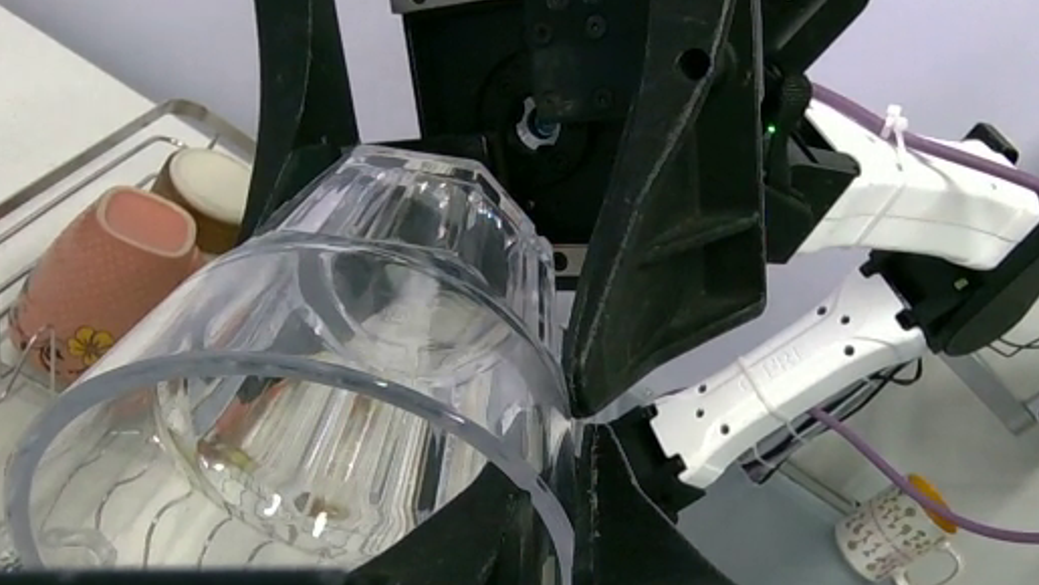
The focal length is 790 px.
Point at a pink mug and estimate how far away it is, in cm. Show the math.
Position in the image: (126, 253)
Opposite edges: (22, 347), (177, 206)
Size in the image = √((177 - 22)² + (347 - 206)²) = 210 px
Physical size ≈ 11.5 cm
Depth = focal length × physical size / size in the image = 790 × 11.5 / 210 = 43.3 cm
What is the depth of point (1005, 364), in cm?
83.6
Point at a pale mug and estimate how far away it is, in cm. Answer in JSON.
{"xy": [892, 531], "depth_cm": 94.9}
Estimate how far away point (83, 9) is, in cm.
69.8
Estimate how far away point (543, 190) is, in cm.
24.2
